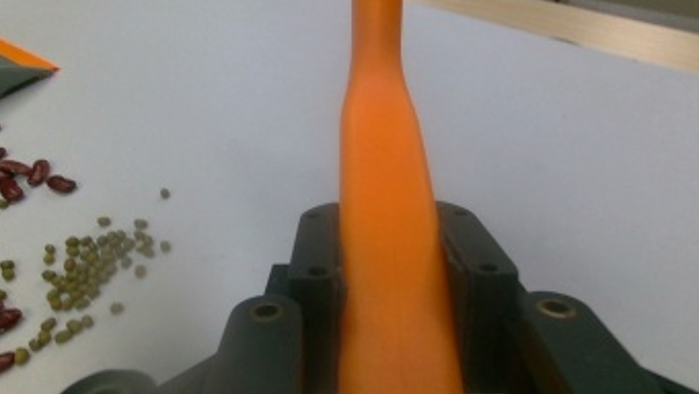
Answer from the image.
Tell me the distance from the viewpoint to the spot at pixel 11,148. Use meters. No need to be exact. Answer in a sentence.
The z-distance from the camera to the spot at pixel 11,148 is 0.24 m.
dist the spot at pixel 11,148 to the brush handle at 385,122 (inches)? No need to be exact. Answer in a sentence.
The distance separating the spot at pixel 11,148 and the brush handle at 385,122 is roughly 10 in.
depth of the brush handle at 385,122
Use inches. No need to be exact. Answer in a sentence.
From the viewpoint of this photo, the brush handle at 385,122 is 4 in away.
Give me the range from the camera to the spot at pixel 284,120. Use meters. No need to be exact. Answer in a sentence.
The spot at pixel 284,120 appears at a camera distance of 0.25 m.
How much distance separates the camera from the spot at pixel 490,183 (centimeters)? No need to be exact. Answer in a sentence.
The camera sees the spot at pixel 490,183 at a depth of 22 cm.
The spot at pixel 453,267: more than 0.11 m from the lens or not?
no
